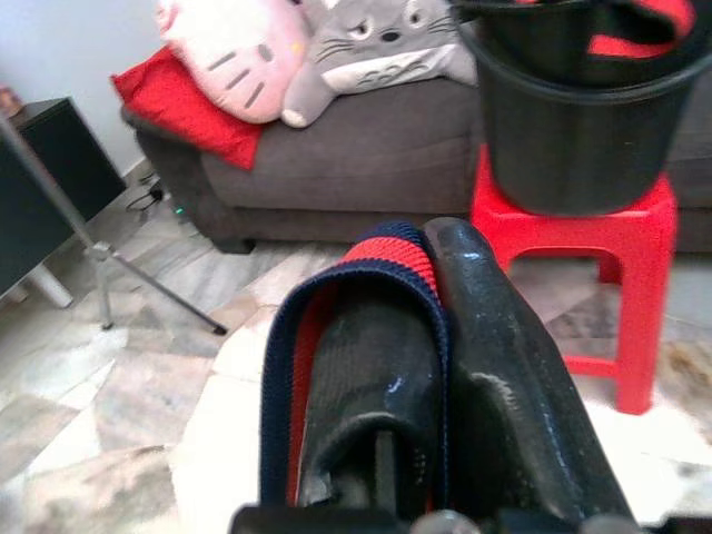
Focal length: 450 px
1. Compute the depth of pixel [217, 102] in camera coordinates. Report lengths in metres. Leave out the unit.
1.049
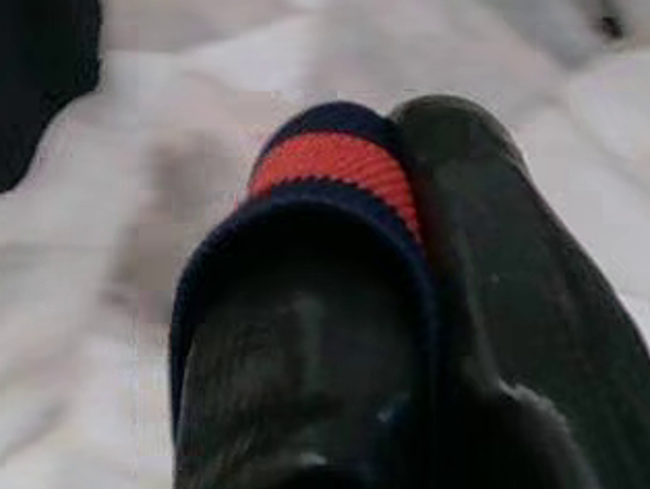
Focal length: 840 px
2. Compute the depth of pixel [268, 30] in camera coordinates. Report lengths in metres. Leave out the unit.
1.090
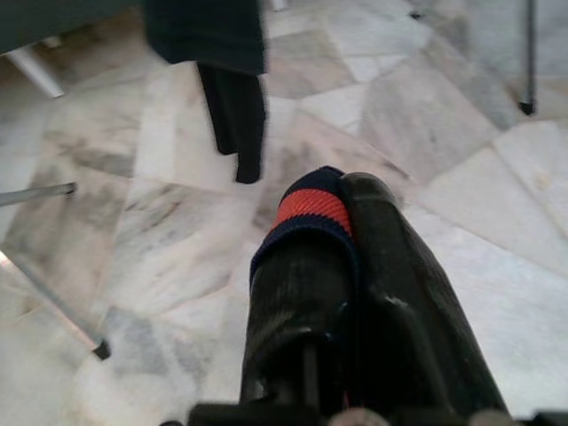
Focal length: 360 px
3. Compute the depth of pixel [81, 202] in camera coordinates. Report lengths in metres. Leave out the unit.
0.907
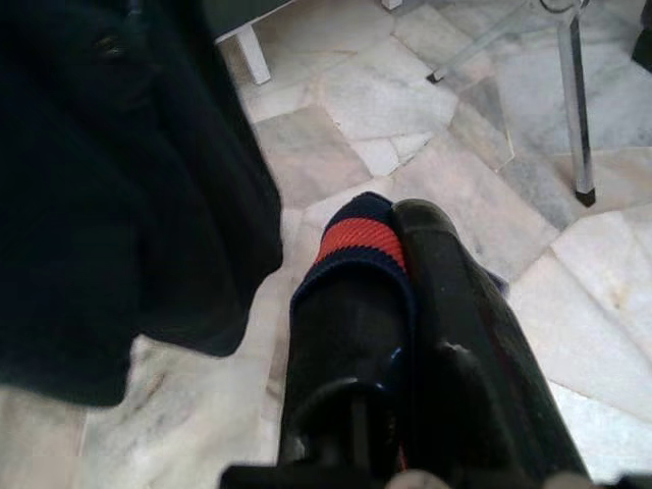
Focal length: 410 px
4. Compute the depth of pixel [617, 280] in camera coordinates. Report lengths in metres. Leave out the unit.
0.719
